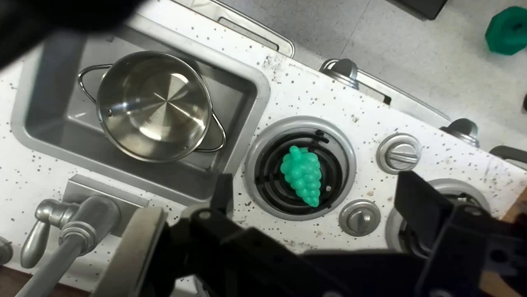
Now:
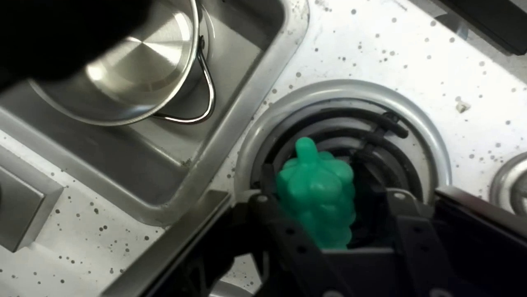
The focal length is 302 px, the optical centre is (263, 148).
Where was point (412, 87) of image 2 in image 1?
[329, 114]
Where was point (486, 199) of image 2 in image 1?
[375, 162]
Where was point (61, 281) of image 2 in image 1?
hidden
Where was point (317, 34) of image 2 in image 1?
[275, 96]
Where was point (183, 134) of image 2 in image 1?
[205, 153]
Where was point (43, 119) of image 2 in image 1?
[126, 164]
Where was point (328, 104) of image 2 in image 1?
[288, 131]
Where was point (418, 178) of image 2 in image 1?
[337, 160]
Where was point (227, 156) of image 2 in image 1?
[239, 166]
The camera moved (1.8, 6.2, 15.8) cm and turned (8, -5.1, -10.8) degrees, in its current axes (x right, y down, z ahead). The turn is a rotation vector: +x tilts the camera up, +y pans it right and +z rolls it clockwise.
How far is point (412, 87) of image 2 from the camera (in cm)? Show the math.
In image 1: (329, 114)
Lens distortion: small
With the camera's turn undone = (329, 114) rotated by (-8, 5.1, 10.8) degrees = (359, 172)
Disparity in y = 172 − 87 = 85 px
Pixels from centre = 172 − 148 = 24 px
Depth = (focal length × move down − pixels from centre × move ahead) / disparity = (302 × 6.2 − 24 × 15.8) / 85 = (1872.4 − 379.2) / 85 = 1493.2 / 85 = 17.6 cm
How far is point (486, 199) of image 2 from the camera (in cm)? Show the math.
In image 1: (375, 162)
Lens distortion: small
With the camera's turn undone = (375, 162) rotated by (-8, 5.1, 10.8) degrees = (400, 231)
Disparity in x = 400 − 486 = -86 px
Pixels from centre = 400 − 263 = 137 px
Depth = (focal length × move right − pixels from centre × move ahead) / disparity = (302 × 1.8 − 137 × 15.8) / (-86) = (543.6 − 2164.6) / (-86) = -1621 / (-86) = 18.8 cm
